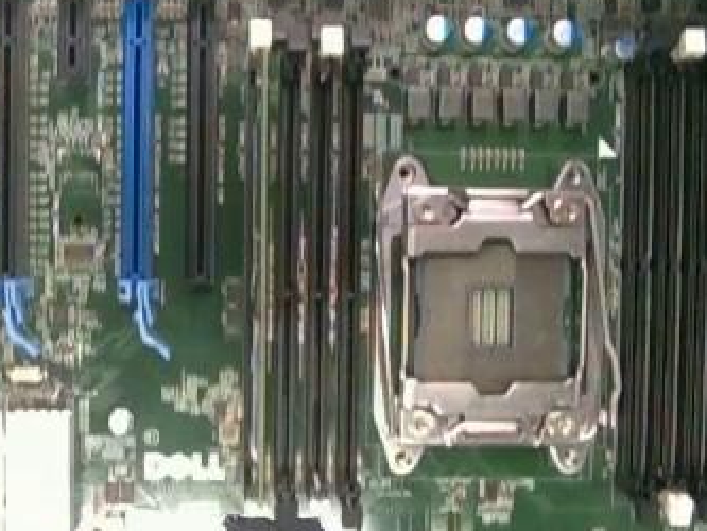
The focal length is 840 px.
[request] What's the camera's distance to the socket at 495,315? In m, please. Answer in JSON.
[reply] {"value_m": 0.283}
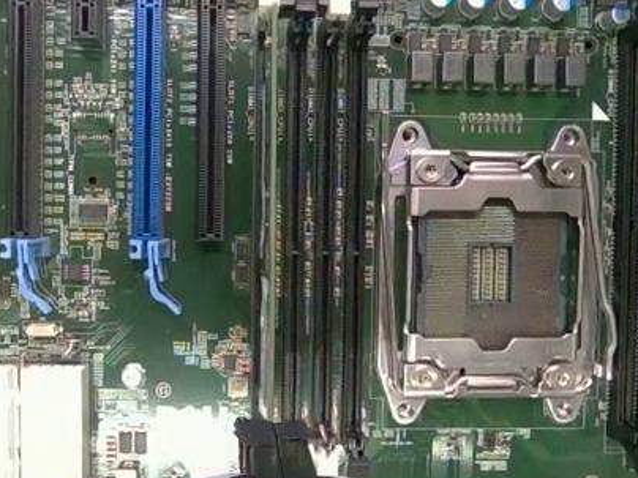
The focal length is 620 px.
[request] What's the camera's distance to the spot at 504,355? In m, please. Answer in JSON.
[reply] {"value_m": 0.218}
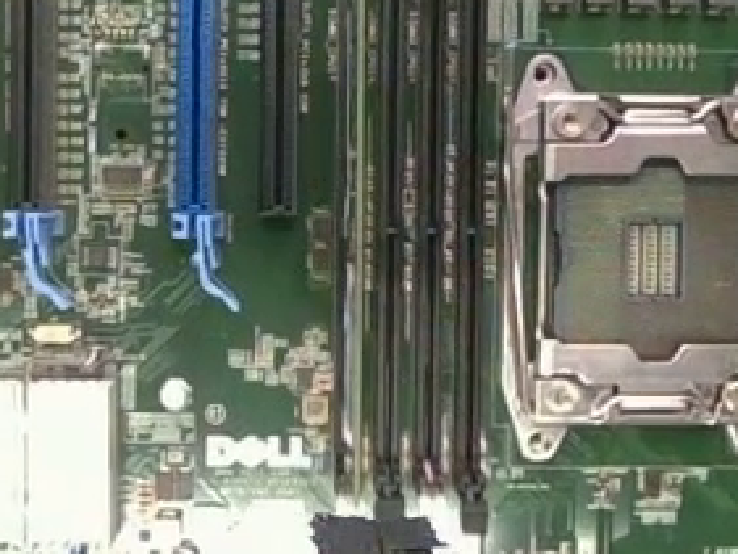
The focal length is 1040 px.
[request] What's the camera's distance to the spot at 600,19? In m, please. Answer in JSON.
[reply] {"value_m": 0.265}
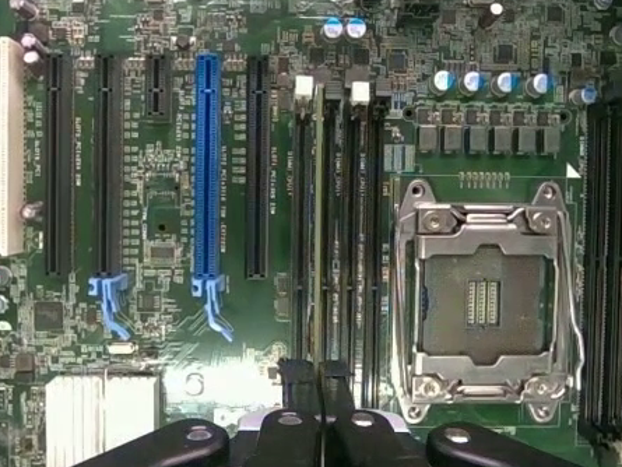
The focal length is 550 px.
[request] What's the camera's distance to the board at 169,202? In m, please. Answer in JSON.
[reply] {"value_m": 0.229}
